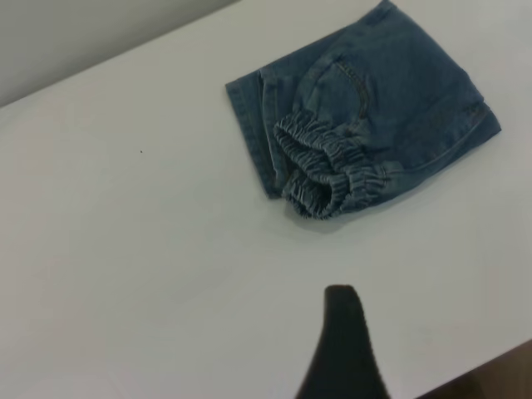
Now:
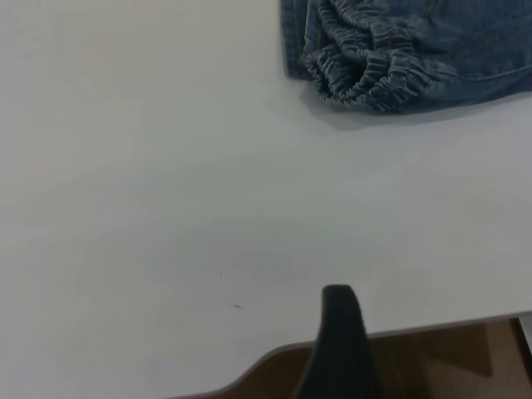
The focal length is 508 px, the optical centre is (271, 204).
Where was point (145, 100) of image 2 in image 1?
[163, 267]
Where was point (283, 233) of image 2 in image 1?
[312, 351]
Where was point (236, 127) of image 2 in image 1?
[244, 267]
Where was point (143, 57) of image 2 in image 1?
[147, 227]
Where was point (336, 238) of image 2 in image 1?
hidden
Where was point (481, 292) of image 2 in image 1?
[479, 352]
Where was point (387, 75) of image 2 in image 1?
[350, 192]
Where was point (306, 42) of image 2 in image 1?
[276, 173]
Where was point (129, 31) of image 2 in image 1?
[126, 205]
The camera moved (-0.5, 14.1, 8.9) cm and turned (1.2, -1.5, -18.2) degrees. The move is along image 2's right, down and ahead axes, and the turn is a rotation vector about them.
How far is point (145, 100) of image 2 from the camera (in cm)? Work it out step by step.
Match in image 1: (163, 267)
Lens distortion: small
Corrected for the turn = (163, 267) rotated by (-1.2, 1.5, 18.2) degrees = (161, 243)
Shift in y = 243 − 100 = 143 px
Pixels from centre = 243 − 204 = 39 px
Depth = (focal length × move down − pixels from centre × move ahead) / shift = (508 × 14.1 − 39 × 8.9) / 143 = (7162.8 − 347.1) / 143 = 6815.7 / 143 = 47.7 cm
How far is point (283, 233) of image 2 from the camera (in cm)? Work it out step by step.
Match in image 1: (312, 351)
Lens distortion: small
Corrected for the turn = (312, 351) rotated by (-1.2, 1.5, 18.2) degrees = (275, 370)
Shift in y = 370 − 233 = 137 px
Pixels from centre = 370 − 204 = 166 px
Depth = (focal length × move down − pixels from centre × move ahead) / shift = (508 × 14.1 − 166 × 8.9) / 137 = (7162.8 − 1477.4) / 137 = 5685.4 / 137 = 41.5 cm
